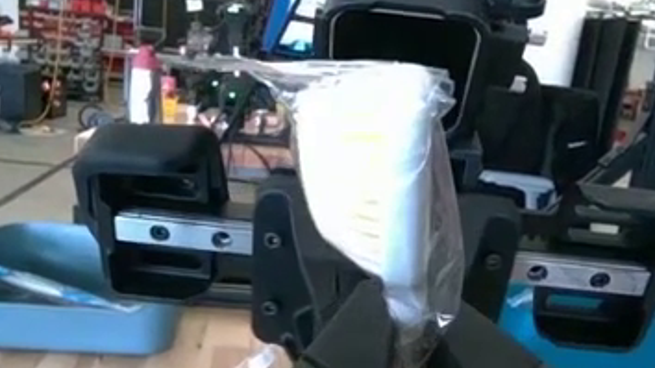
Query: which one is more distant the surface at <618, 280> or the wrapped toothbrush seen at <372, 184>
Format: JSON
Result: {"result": "surface at <618, 280>"}
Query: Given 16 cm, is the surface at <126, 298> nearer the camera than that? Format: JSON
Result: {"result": false}
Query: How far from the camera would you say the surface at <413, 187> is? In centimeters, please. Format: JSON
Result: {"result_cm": 9.1}
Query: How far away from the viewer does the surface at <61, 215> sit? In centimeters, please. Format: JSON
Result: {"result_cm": 365.7}
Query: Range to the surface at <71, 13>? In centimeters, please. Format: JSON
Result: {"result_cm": 526.1}
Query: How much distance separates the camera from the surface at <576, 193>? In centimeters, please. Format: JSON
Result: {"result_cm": 18.8}
